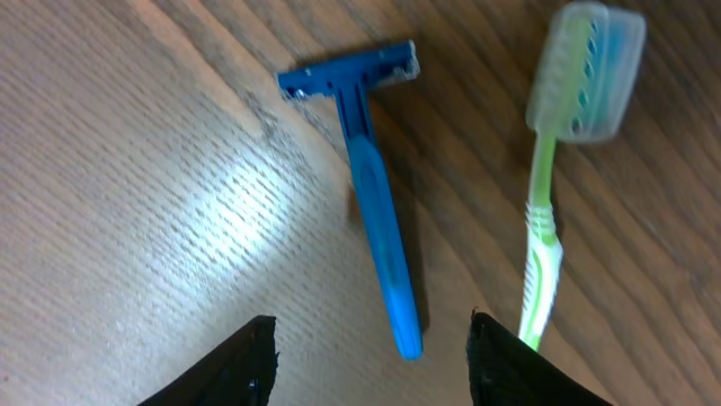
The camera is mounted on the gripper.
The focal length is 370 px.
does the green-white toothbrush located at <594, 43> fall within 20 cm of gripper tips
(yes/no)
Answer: yes
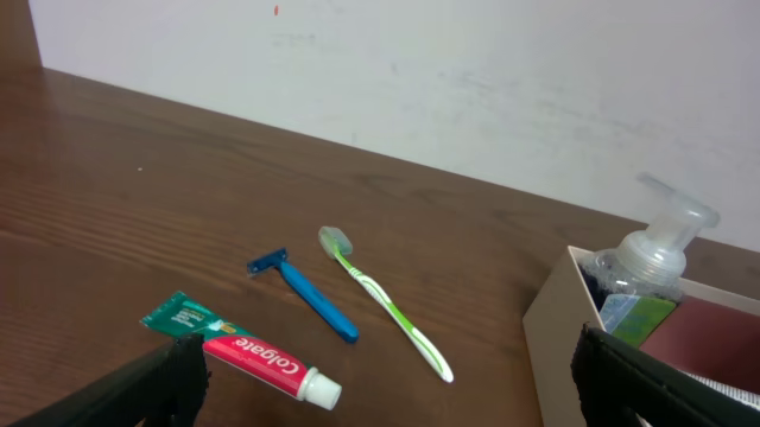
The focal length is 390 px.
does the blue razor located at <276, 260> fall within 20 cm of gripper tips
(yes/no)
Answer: no
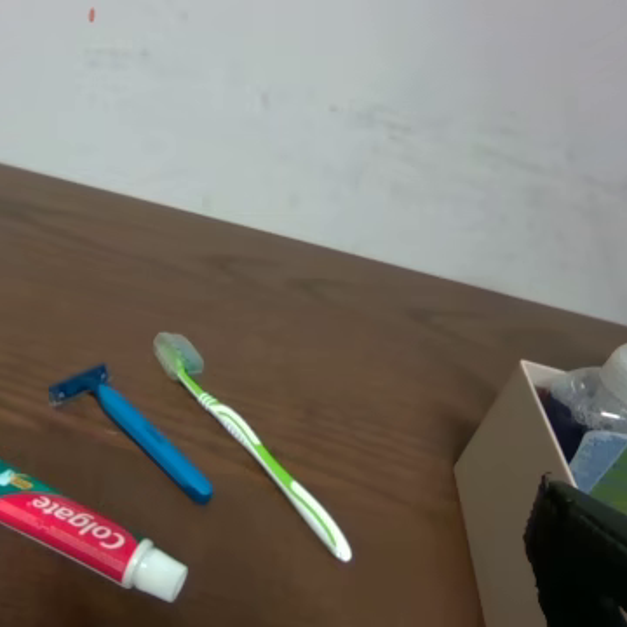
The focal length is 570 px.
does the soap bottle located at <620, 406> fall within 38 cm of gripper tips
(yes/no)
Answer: yes
